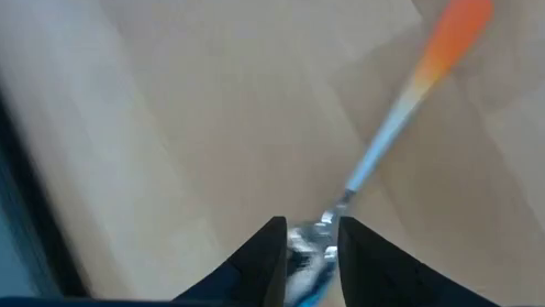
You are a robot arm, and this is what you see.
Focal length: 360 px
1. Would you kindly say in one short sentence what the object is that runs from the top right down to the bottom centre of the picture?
It is a spoon with a colourful handle.
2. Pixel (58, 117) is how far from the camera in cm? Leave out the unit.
22.8
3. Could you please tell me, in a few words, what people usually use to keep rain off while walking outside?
An umbrella or raincoat
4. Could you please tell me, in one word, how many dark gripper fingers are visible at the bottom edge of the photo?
Two
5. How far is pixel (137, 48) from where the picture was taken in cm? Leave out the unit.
20.4
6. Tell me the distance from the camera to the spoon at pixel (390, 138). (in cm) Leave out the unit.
15.6
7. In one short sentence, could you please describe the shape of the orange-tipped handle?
It is long, thin and fairly straight, widening towards its orange end.
